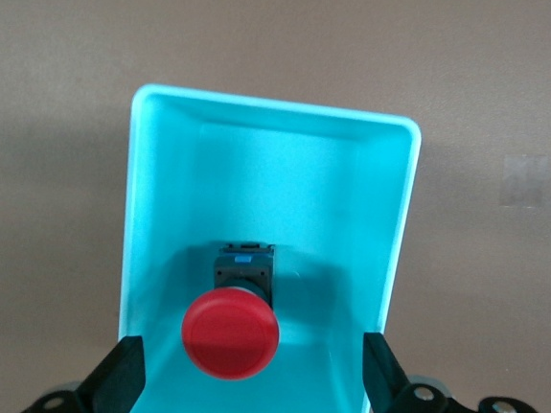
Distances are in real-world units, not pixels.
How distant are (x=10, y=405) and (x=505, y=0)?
37.8cm

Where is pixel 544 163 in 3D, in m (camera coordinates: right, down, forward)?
(0.151, -0.024, 0.204)

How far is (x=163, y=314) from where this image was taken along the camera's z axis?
0.190 m

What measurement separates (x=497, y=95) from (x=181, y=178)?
17.6cm

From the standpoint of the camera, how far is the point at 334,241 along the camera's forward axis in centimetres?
21.4

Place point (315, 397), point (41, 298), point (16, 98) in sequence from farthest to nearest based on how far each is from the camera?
point (41, 298), point (16, 98), point (315, 397)

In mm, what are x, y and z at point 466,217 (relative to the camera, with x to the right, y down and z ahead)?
(109, 6, 211)

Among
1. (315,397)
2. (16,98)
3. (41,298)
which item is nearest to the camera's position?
(315,397)

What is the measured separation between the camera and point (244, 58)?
20.0 centimetres

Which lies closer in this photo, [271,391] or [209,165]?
[271,391]

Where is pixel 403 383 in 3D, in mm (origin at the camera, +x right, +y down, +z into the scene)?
(40, 55, 115)

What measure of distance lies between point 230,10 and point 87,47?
0.081 m

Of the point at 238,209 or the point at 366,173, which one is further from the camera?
the point at 238,209

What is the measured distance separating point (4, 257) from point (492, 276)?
0.956ft

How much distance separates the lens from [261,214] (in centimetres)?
21.3

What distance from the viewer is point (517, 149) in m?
0.203

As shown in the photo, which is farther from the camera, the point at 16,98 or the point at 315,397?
the point at 16,98

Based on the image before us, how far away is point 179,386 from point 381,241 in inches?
4.71

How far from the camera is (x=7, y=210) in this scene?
0.718 feet

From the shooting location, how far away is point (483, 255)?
215 millimetres

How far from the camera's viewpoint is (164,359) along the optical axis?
0.633ft

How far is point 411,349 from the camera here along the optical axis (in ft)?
0.741

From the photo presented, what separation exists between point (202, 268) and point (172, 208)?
50 millimetres
